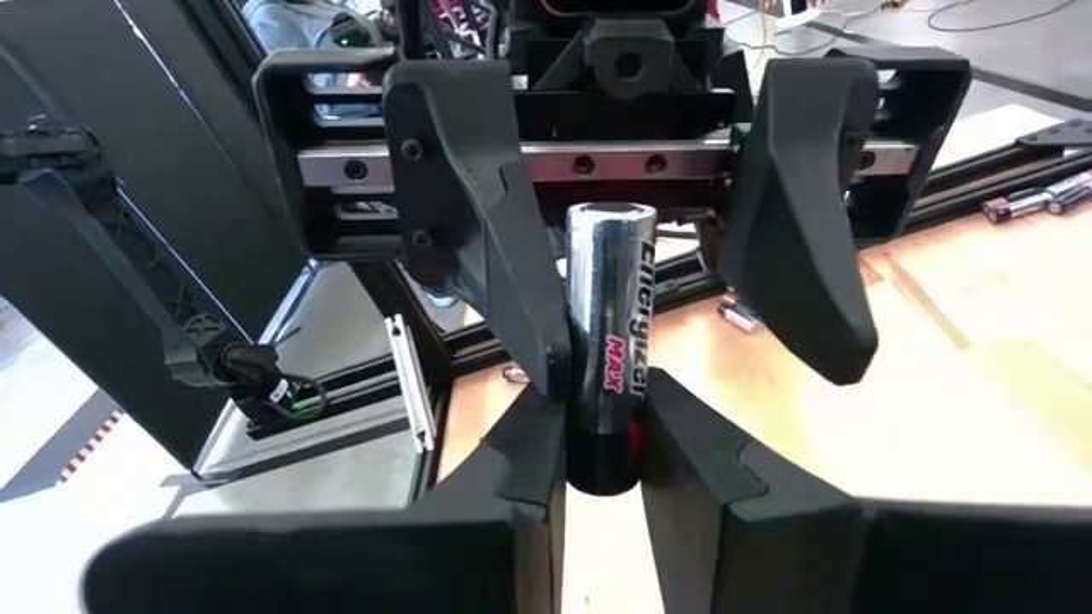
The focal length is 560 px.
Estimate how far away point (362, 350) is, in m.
2.625
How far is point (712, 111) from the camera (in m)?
0.153
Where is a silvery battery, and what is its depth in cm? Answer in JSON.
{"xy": [611, 227], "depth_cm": 8.1}
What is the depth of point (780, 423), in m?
0.454
